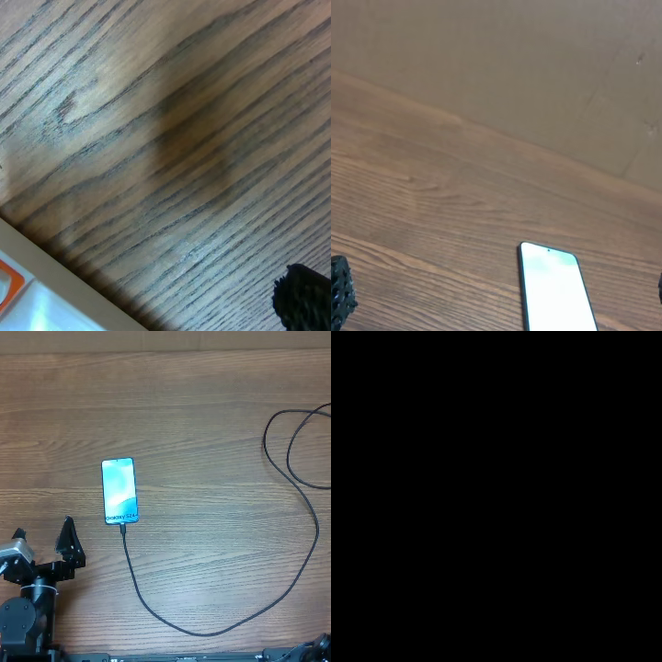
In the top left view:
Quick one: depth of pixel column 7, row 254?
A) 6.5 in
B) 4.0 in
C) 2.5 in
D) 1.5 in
B) 4.0 in
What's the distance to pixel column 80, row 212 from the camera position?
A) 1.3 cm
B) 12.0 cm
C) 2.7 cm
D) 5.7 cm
B) 12.0 cm
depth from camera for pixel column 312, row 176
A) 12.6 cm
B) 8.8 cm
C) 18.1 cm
A) 12.6 cm
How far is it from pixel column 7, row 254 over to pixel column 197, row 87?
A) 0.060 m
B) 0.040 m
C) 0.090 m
C) 0.090 m
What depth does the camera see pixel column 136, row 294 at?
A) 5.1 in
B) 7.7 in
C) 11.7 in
A) 5.1 in
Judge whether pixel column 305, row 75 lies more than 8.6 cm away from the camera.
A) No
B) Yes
B) Yes
